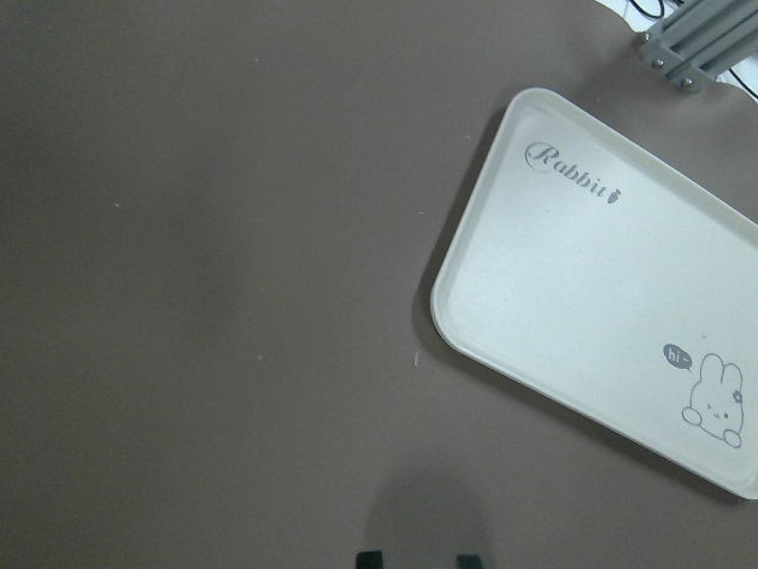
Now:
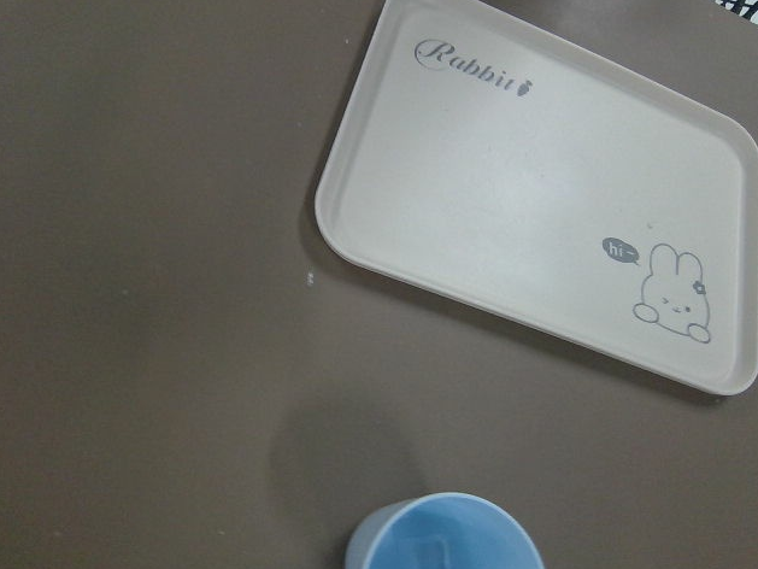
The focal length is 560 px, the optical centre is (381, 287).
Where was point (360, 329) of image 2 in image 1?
[456, 409]
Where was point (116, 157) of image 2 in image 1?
[266, 230]
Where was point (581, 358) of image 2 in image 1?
[633, 452]
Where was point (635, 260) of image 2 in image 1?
[688, 367]
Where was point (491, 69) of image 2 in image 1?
[587, 175]
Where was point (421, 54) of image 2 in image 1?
[530, 156]
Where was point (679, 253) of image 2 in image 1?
[725, 364]
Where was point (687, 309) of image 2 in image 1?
[725, 415]
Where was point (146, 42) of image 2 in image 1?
[298, 122]
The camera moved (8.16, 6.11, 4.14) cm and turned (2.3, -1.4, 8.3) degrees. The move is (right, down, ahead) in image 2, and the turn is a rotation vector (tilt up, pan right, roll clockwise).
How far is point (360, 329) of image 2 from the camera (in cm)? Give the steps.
Same point in image 1: (456, 409)
Lens distortion: small
With the camera's turn undone = (456, 409) rotated by (-2.3, 1.4, -8.3) degrees = (489, 420)
Disparity in x = 489 - 360 = 129 px
Pixels from centre = 489 - 381 = 108 px
Depth = (focal length × move right - pixels from centre × move ahead) / disparity = (560 × 8.16 - 108 × 4.14) / 129 = (4569.6 - 447.12) / 129 = 4122.48 / 129 = 32.0 cm
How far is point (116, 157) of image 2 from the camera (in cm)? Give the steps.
Same point in image 1: (266, 230)
Lens distortion: small
With the camera's turn undone = (266, 230) rotated by (-2.3, 1.4, -8.3) degrees = (275, 269)
Disparity in x = 275 - 116 = 159 px
Pixels from centre = 275 - 381 = -106 px
Depth = (focal length × move right - pixels from centre × move ahead) / disparity = (560 × 8.16 - (-106) × 4.14) / 159 = (4569.6 - (-438.84)) / 159 = 5008.44 / 159 = 31.5 cm
